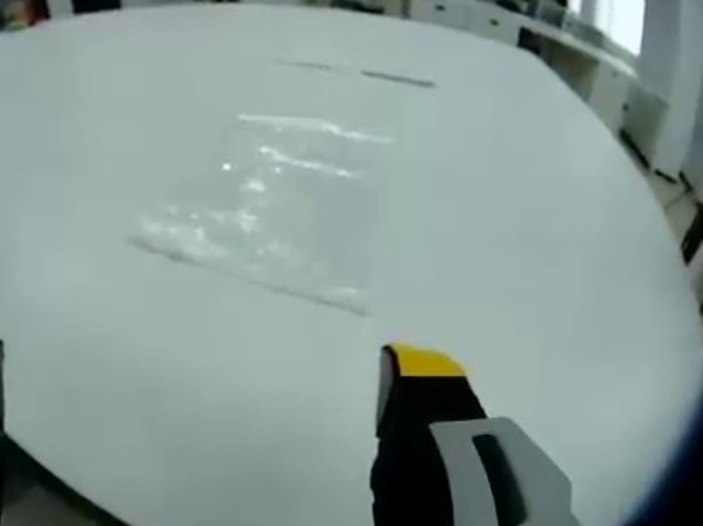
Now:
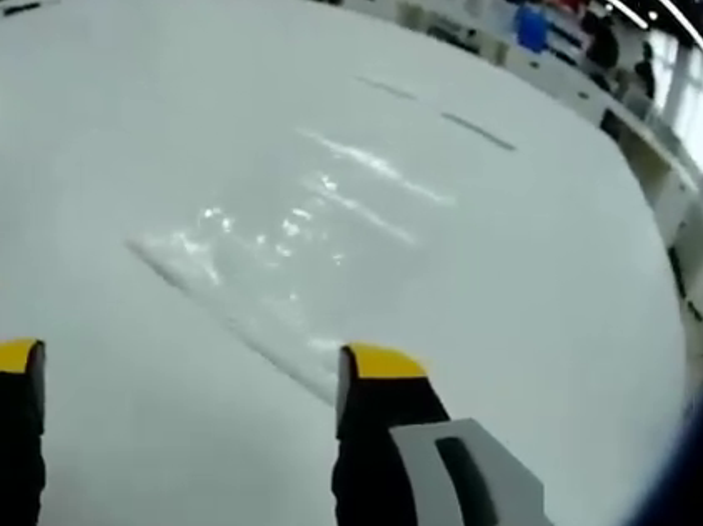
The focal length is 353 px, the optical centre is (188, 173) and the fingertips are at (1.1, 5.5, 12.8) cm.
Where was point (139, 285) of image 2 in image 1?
[152, 268]
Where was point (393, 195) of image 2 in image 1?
[339, 151]
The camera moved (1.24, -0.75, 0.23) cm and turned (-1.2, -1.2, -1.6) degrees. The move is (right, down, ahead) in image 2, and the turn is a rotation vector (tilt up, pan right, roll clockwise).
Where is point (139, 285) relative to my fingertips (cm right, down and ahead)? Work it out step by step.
Match in image 1: (152, 268)
Lens distortion: too large to triangulate
Estimated depth ≈ 21.7 cm
Right of the camera ≈ -3.1 cm
Down from the camera ≈ 7.2 cm
Offset = (right, down, depth) - fingertips = (-3.1, 7.2, 21.7) - (1.1, 5.5, 12.8) = (-4.2, 1.7, 8.9) cm
Between the fingers? no
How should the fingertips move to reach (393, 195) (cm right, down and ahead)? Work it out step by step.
Match in image 1: (339, 151)
Lens distortion: too large to triangulate
Estimated depth ≈ 25.9 cm
Right of the camera ≈ 17.2 cm
Down from the camera ≈ 1.8 cm
Offset = (right, down, depth) - fingertips = (17.2, 1.8, 25.9) - (1.1, 5.5, 12.8) = (16.1, -3.7, 13.1) cm
Between the fingers? no
